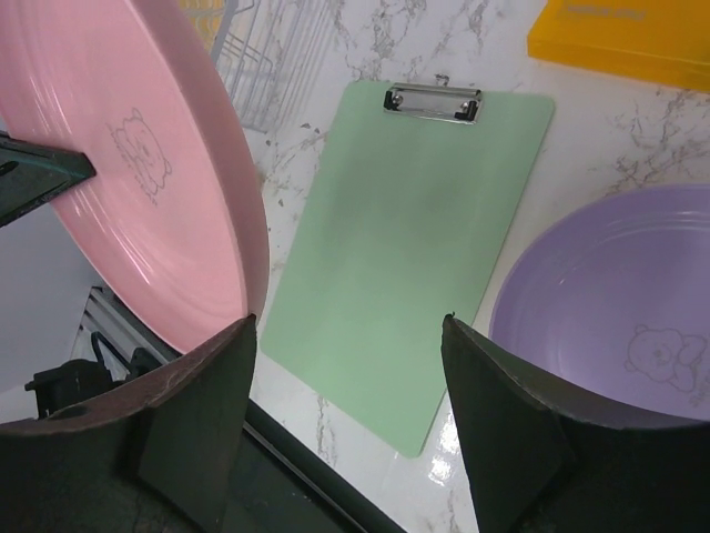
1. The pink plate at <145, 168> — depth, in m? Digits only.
0.201
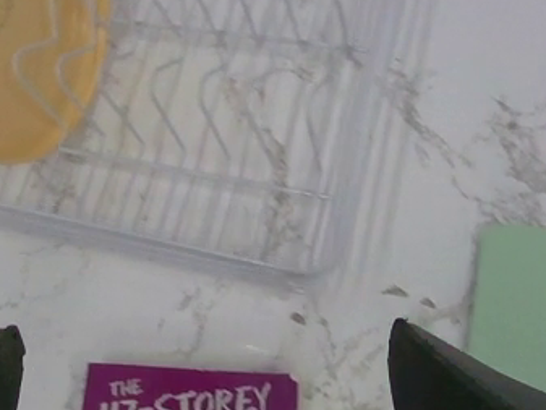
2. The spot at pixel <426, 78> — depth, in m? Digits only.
0.459
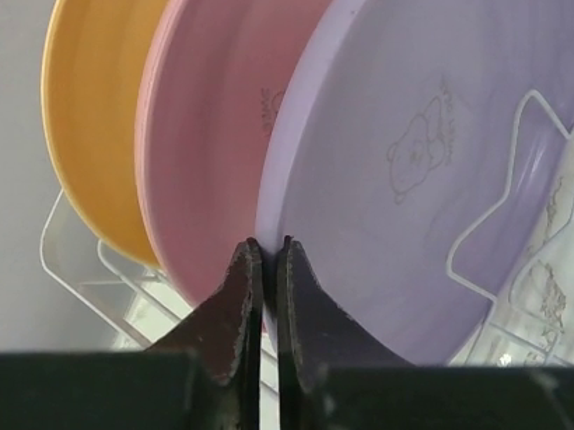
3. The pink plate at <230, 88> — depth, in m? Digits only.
0.211
